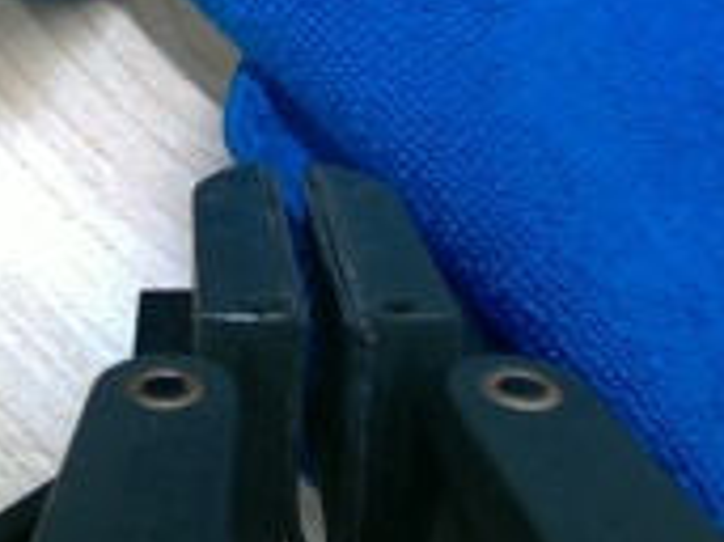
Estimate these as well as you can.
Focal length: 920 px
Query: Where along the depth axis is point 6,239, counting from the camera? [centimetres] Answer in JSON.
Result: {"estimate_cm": 13}
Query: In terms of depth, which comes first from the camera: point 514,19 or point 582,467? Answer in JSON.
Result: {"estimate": "point 582,467"}
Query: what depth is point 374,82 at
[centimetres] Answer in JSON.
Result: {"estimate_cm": 13}
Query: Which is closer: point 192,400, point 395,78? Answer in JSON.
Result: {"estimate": "point 192,400"}
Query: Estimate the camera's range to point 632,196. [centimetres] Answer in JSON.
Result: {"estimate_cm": 15}
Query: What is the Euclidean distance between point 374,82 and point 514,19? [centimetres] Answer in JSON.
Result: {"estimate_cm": 4}
